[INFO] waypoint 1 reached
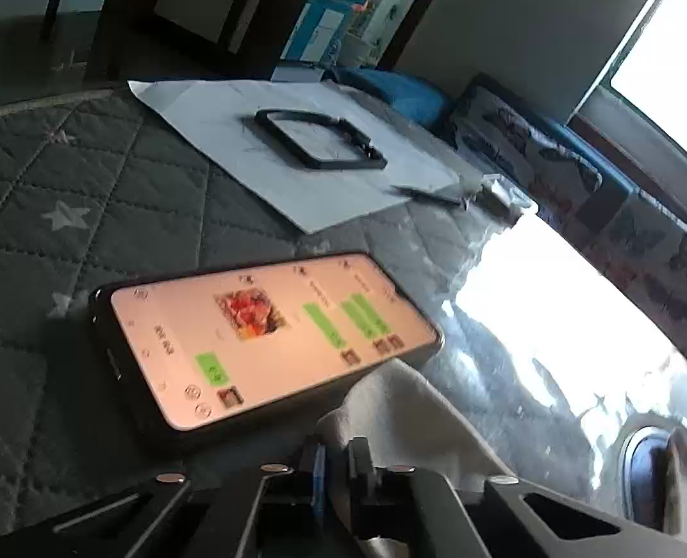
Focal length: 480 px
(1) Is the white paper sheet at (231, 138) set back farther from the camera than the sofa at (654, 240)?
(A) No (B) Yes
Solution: A
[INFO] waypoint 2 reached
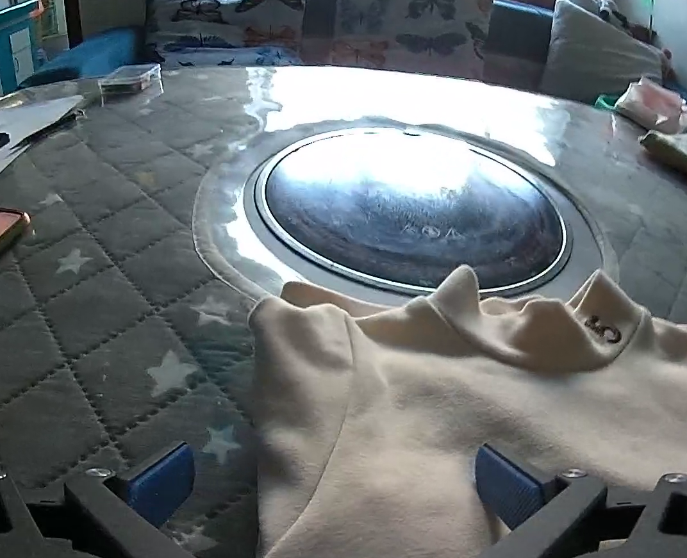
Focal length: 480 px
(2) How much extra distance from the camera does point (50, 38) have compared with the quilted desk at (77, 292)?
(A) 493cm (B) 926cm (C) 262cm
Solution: C
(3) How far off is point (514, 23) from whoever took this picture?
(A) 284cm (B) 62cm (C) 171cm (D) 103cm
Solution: C
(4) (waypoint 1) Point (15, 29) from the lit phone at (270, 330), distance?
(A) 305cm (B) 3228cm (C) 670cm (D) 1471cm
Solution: A
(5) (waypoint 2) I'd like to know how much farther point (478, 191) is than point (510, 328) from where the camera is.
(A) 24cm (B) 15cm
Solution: B
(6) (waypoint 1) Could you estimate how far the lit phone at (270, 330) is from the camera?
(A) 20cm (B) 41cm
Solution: A
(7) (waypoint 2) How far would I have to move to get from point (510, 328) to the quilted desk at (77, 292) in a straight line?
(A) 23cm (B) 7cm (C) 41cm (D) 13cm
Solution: A
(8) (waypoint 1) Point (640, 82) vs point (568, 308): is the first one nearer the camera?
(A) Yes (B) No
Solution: B
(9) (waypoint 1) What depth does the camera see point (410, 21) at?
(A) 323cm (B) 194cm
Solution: B
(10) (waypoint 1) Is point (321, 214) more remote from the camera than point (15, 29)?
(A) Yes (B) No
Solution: B
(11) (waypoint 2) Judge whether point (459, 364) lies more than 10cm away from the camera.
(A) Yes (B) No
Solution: A
